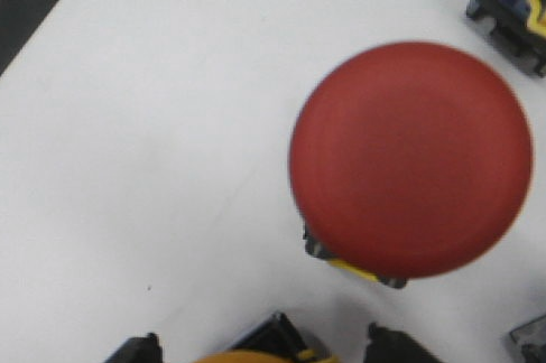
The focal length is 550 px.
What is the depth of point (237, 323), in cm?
16.6
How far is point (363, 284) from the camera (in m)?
0.162
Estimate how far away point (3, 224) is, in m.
0.176
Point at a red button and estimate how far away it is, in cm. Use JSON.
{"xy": [410, 148], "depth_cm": 8.7}
